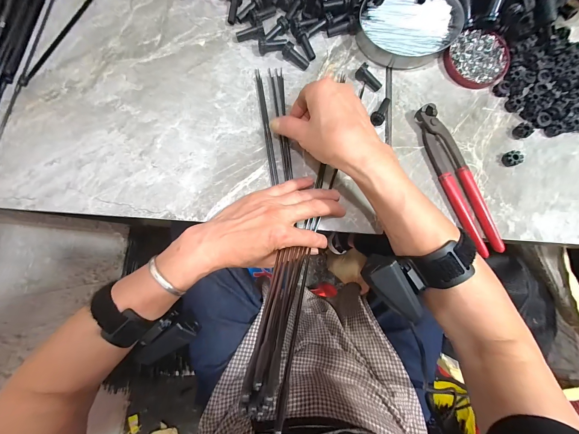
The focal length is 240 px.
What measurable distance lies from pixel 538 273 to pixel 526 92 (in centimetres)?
36.4

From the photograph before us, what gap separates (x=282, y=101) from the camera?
12.47 inches

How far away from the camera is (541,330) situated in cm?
45.5

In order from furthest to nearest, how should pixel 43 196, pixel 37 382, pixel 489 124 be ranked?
pixel 489 124 > pixel 43 196 > pixel 37 382

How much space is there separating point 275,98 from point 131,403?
46.23 inches

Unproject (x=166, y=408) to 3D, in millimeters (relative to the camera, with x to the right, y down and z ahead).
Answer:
(-487, 759, 961)

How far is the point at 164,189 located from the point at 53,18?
0.274m

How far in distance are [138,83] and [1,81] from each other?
0.161m

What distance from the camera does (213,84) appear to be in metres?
0.319

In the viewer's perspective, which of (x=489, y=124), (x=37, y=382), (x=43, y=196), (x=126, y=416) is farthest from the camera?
(x=126, y=416)

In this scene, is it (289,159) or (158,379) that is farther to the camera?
(158,379)

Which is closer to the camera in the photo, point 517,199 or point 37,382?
point 37,382

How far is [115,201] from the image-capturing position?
296 mm

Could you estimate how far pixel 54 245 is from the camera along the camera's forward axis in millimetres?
594

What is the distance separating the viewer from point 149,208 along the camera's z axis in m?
0.297

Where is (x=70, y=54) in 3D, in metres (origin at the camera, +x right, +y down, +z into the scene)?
(-0.284, -0.212, 0.316)

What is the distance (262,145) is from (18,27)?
0.340 metres

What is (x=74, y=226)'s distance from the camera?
2.104 ft

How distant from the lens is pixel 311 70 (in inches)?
12.98

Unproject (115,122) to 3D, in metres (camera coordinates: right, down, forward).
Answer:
(-0.220, -0.120, 0.307)

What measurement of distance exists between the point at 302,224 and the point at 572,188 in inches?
14.10

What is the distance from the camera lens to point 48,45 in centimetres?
31.5

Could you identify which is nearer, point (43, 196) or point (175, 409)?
point (43, 196)
